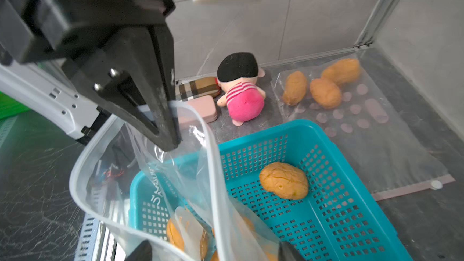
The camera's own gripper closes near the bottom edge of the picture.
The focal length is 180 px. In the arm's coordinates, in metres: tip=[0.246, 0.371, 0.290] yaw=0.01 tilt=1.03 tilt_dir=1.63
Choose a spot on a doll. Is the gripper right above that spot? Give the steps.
Doll: pixel (241, 93)
Going straight down, the gripper lands at: (218, 249)
Gap right in the picture ≈ 0.036 m
Gap up in the picture ≈ 0.331 m
Picture right, in the arm's axes = (cos(yaw), sin(yaw)) = (cos(0.01), sin(0.01)) = (1.000, 0.010)
Picture up, in the arm's axes = (-sin(yaw), cos(yaw)) = (-0.010, 1.000)
Move = gap right × picture right + gap up × picture up = 0.036 × (1.000, 0.010) + 0.331 × (-0.010, 1.000) = (0.033, 0.331) m
New position = tip + move = (0.246, 0.371) + (0.033, 0.331) = (0.279, 0.702) m
Length of the move = √(0.033² + 0.331²) = 0.333 m
Lined up (within 0.02 m)? 0.333 ≥ 0.02, so no
